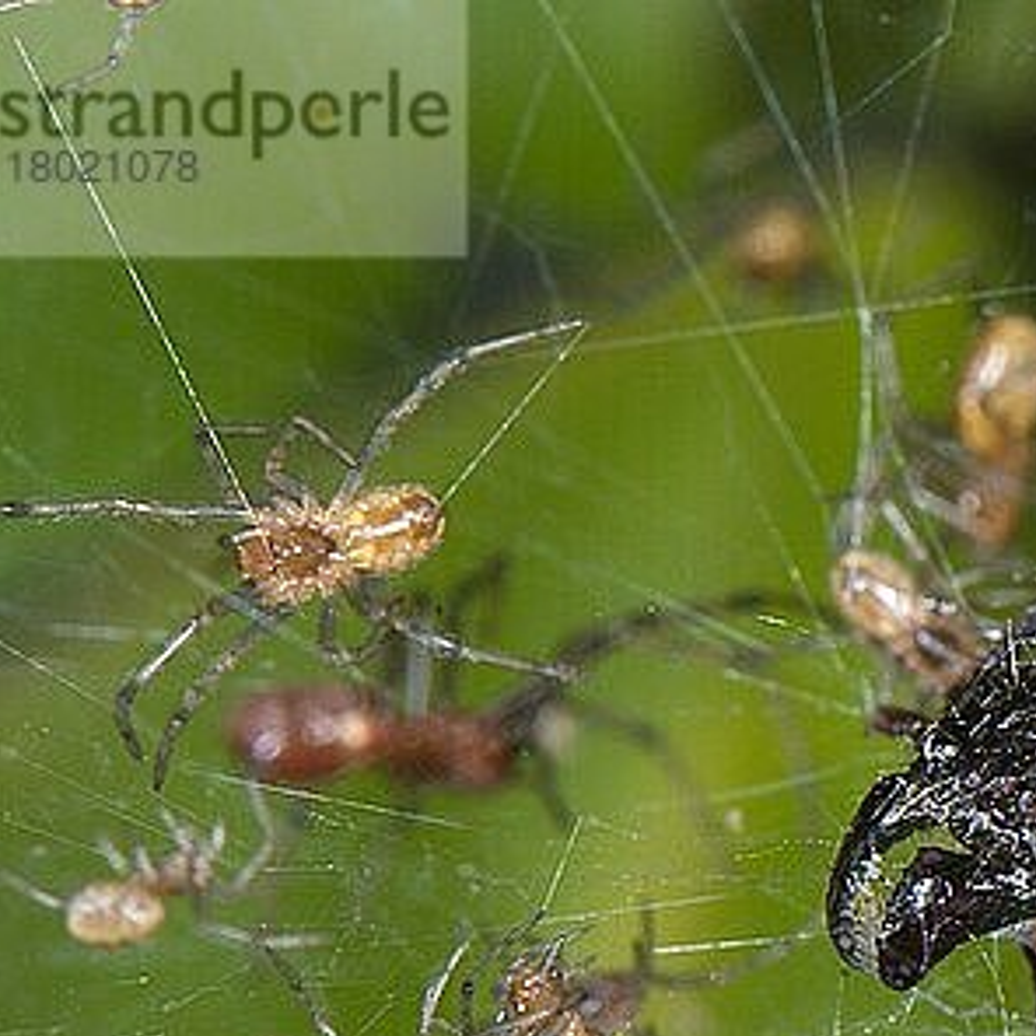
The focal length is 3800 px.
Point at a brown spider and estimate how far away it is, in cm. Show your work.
Position in the image: (449, 726)
Endpoints: (232, 754), (764, 607)
Size in pixels = sqrt((764 - 232)**2 + (754 - 607)**2) = 552 px
Real size ~ 1.2 cm
Distance from the camera = focal length * real size / size in pixels = 3800 * 1.2 / 552 = 8.3 cm
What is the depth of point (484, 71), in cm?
8.3
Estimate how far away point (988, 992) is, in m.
0.074
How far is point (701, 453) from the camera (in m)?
0.081
